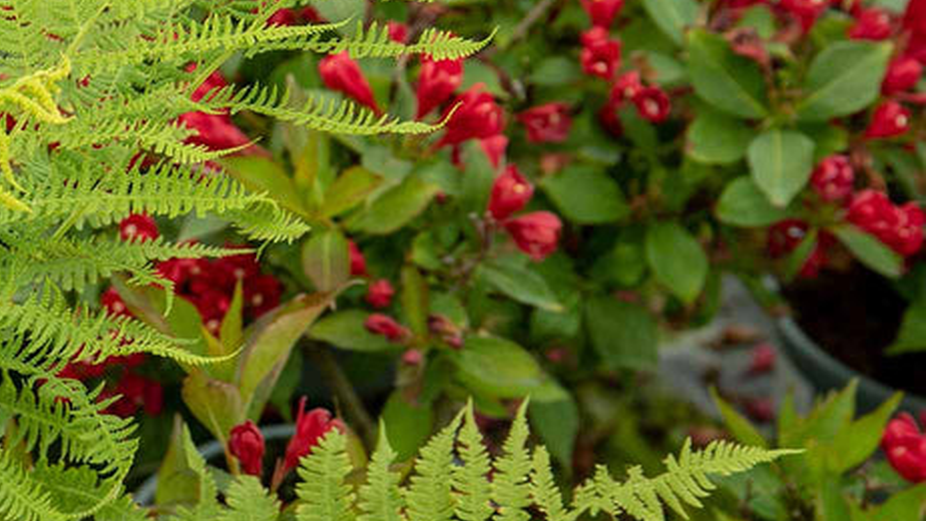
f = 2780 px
I want to know how far the red flower cluster at pixel x=221, y=285 is from the camera. Reply in plain English.
Around 1.21 m.

How far apart are the point at x=185, y=47 and the red flower cluster at pixel x=221, y=285 in real space, point to point? Reply in plain English.
Roughly 0.27 m.

Is it the case that the point at x=728, y=335 lies farther from the camera than the point at x=425, y=251? Reply YES or NO.
YES

From where the camera stands, is the point at x=185, y=47 or the point at x=638, y=105 closer? Reply in plain English.
Going with the point at x=185, y=47.

How far is the point at x=425, y=251 away from the point at x=728, y=335? Reply in plain English.
Estimated: 0.59 m.

